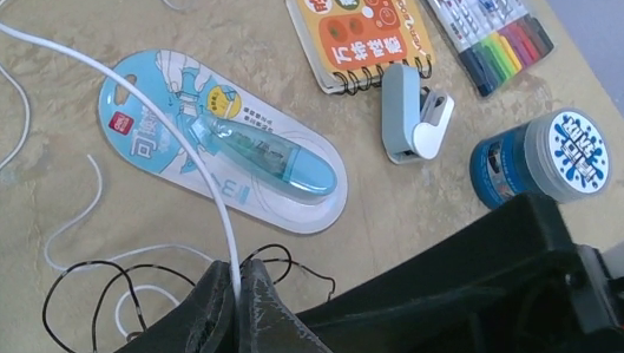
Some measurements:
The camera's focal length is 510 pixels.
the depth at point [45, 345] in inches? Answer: 10 inches
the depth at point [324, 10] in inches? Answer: 14 inches
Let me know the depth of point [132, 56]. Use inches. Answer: 12 inches
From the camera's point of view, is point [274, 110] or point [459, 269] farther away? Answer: point [274, 110]
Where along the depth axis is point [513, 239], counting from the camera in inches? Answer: 6 inches
